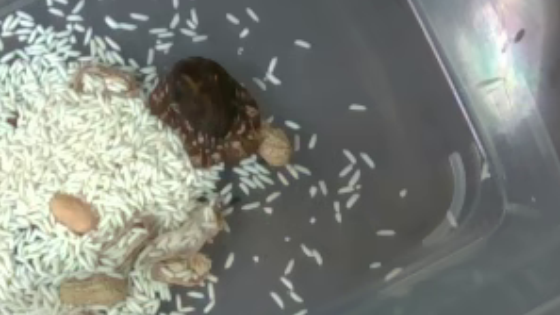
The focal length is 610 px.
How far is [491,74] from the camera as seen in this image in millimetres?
259

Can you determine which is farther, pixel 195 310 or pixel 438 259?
pixel 438 259

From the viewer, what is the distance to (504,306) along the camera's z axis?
0.657 ft

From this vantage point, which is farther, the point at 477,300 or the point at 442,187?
the point at 442,187

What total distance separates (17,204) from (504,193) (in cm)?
19.0

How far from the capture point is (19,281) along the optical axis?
0.216 metres

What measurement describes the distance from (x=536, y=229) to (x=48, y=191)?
190 mm

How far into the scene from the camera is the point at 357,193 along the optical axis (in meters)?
0.245

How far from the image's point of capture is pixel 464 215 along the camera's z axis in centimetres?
25.1

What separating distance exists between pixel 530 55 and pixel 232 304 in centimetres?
14.8

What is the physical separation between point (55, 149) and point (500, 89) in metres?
0.177

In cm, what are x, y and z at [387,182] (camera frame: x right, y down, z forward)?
(4.1, 1.0, 24.8)

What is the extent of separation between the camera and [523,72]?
25.6 cm

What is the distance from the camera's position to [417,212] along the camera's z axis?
0.815 feet

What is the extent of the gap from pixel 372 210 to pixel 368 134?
0.098 feet

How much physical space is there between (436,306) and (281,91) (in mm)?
101

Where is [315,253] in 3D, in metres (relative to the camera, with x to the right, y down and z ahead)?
(0.013, 0.037, 0.239)

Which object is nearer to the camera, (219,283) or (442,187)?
(219,283)

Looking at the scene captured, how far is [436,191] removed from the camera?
251 mm

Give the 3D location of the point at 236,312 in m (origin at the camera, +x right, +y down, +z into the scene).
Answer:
(-0.017, 0.059, 0.229)

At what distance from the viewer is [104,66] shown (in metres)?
0.236
